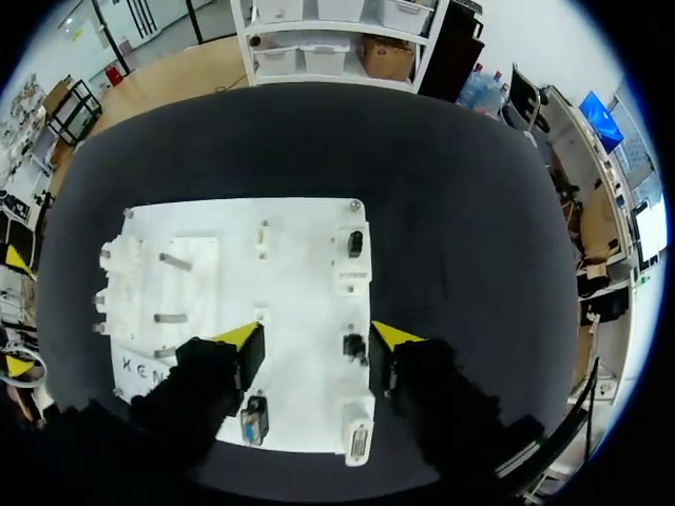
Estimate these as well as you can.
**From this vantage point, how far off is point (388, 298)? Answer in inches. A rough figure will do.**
Its depth is about 8 in.

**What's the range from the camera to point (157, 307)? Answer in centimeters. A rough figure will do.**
Roughly 18 cm from the viewpoint.

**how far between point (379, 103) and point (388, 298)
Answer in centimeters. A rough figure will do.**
~27 cm

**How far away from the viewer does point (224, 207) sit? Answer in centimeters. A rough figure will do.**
The depth is 21 cm.

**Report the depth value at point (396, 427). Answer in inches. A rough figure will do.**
It's roughly 6 in from the lens.

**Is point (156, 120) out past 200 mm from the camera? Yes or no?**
yes

